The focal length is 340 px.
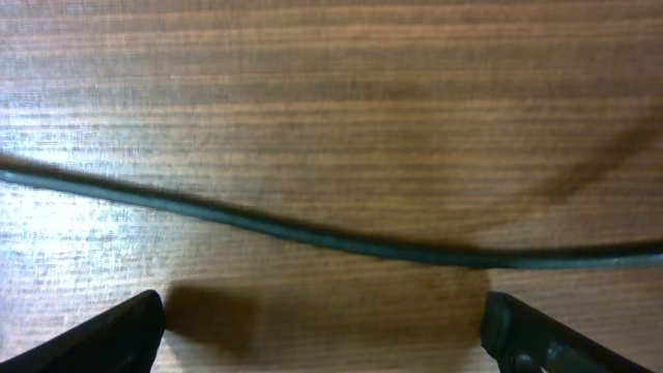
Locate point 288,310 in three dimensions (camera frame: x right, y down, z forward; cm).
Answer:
(-1.2, 3.7, 9.9)

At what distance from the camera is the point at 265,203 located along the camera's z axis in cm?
9.9

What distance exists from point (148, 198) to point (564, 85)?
129 millimetres

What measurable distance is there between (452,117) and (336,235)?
49 millimetres

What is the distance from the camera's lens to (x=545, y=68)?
0.328 feet

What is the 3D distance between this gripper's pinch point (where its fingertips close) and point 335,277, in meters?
0.009

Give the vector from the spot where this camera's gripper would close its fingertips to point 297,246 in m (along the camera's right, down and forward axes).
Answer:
(-0.009, -0.017, 0.004)

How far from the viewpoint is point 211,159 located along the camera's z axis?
99mm

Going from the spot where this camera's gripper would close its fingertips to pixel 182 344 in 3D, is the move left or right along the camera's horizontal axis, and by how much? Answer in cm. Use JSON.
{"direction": "left", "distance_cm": 4.3}

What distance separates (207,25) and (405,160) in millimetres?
71

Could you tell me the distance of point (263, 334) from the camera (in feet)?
0.33

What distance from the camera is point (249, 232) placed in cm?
9.9

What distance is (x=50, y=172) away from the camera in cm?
9.9

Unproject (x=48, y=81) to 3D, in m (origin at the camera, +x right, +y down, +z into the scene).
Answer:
(-0.083, -0.031, 0.099)

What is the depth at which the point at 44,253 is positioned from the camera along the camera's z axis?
0.10 m

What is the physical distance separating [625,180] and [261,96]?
11.2 centimetres

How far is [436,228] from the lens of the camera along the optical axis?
0.327 ft

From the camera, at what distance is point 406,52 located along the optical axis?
100mm

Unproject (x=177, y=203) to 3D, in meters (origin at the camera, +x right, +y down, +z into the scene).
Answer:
(-0.045, 0.005, 0.099)

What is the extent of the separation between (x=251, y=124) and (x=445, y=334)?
0.278ft
